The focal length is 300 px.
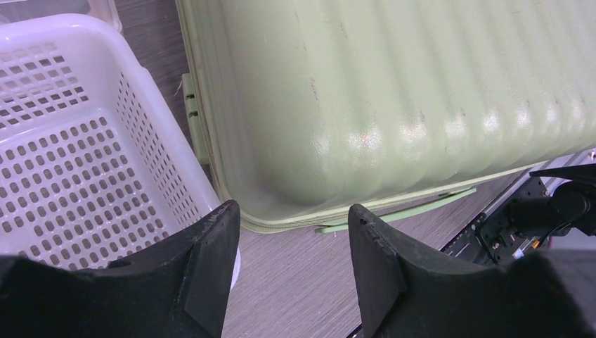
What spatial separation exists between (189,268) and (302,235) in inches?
12.36

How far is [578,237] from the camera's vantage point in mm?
550

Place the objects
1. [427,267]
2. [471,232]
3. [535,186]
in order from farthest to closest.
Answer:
[535,186] → [471,232] → [427,267]

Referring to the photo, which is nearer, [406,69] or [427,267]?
[427,267]

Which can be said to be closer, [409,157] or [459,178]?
[409,157]

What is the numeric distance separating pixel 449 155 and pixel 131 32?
0.376 m

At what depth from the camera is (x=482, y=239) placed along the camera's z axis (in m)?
0.485

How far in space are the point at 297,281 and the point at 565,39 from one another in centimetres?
34.3

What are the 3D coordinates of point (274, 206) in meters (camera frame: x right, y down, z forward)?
(-0.013, 0.020, 0.174)

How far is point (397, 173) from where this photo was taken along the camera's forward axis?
16.4 cm

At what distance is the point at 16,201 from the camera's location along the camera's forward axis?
28.9cm

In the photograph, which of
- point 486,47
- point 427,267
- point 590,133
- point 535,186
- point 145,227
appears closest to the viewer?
point 427,267

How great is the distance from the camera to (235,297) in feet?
1.130

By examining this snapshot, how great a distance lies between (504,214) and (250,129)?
1.719 ft

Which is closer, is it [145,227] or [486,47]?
[486,47]

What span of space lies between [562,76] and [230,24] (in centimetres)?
23.4

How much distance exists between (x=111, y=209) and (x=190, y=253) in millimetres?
286

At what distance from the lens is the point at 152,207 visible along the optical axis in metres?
0.329

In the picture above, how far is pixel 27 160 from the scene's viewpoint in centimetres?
29.9

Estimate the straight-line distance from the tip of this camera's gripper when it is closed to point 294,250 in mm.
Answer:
244

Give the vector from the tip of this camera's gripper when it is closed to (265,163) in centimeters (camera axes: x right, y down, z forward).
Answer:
(-1.4, -2.2, 0.1)

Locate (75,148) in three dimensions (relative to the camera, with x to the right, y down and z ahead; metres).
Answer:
(-0.232, -0.024, 0.314)

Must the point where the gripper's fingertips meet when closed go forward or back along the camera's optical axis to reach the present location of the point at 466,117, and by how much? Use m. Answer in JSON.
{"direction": "forward", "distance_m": 0.026}

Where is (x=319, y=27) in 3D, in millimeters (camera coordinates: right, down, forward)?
(11, -72, 152)

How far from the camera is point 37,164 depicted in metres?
0.300

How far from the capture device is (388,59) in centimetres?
16.3

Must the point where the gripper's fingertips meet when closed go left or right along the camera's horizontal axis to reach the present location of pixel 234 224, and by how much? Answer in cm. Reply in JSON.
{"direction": "left", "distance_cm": 2.6}
